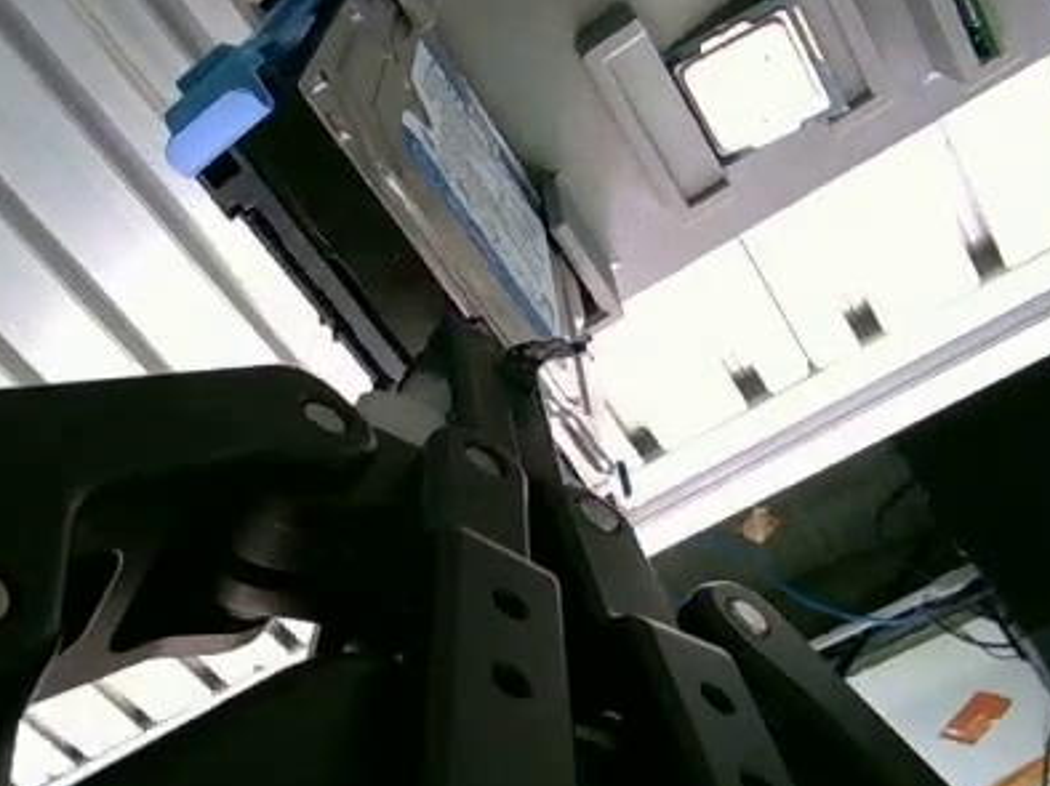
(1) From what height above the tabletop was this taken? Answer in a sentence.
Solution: The camera is at 31.2 centimeters.
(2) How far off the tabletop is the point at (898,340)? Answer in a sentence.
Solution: Its height is 0.0 centimeters.
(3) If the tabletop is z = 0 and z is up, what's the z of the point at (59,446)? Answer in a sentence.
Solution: It's 23.7 centimeters up.
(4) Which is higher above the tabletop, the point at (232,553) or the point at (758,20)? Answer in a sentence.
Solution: The point at (232,553) is higher.
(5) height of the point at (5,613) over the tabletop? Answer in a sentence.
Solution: Its height is 25.8 centimeters.
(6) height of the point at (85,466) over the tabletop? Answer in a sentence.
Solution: It's 23.8 centimeters up.
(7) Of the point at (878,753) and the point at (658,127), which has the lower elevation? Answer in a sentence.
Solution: It's the point at (658,127).
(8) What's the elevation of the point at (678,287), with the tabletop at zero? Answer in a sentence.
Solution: Its height is 0.0 centimeters.
